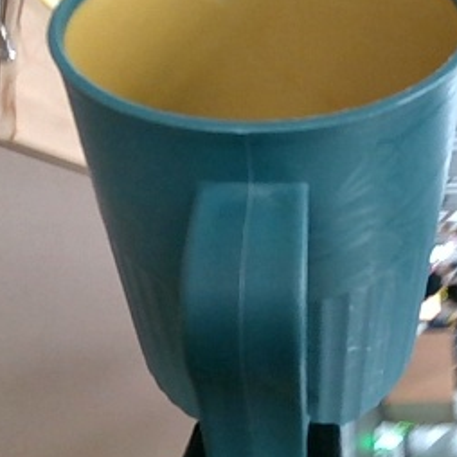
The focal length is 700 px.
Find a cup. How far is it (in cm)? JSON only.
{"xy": [268, 153], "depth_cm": 9.8}
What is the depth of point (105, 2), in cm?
13.9
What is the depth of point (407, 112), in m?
0.104
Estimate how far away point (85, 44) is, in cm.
13.1
